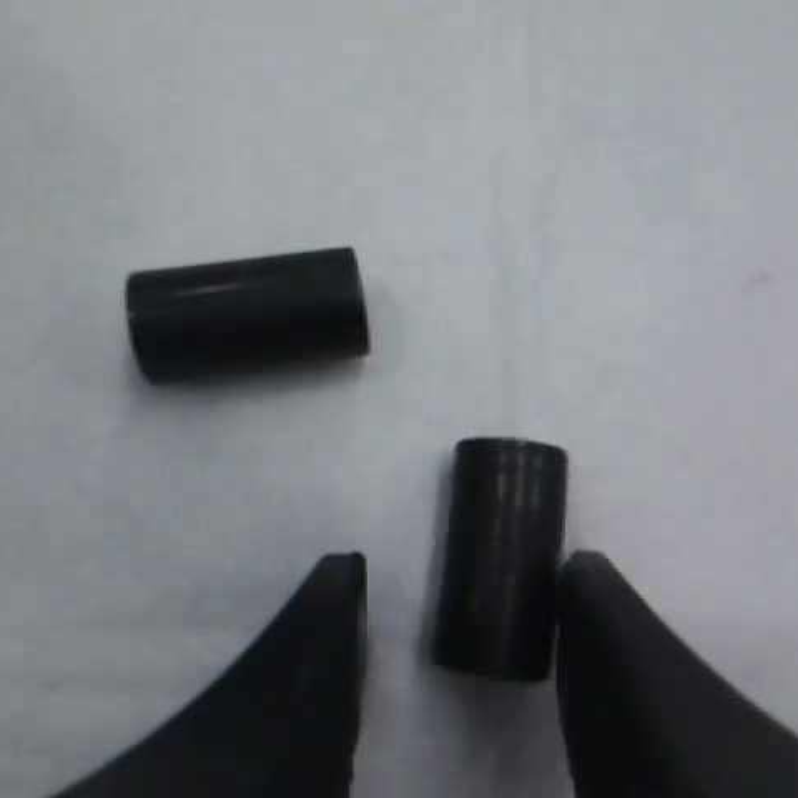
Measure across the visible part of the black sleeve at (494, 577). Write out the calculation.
Physical span ≈ 3.5 cm
Edges: (485, 677), (508, 437)
Span in pixels = √((508 - 485)² + (677 - 437)²) = 241 px
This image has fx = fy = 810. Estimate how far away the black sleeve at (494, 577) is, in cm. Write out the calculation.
Depth = focal length × physical span / span in pixels = 810 × 3.5 / 241 = 11.8 cm
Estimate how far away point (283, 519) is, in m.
0.133
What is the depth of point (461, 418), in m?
0.139
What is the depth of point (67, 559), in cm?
12.8
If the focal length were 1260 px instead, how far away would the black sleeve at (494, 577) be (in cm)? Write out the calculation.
Depth = focal length × physical span / span in pixels = 1260 × 3.5 / 241 = 18.3 cm
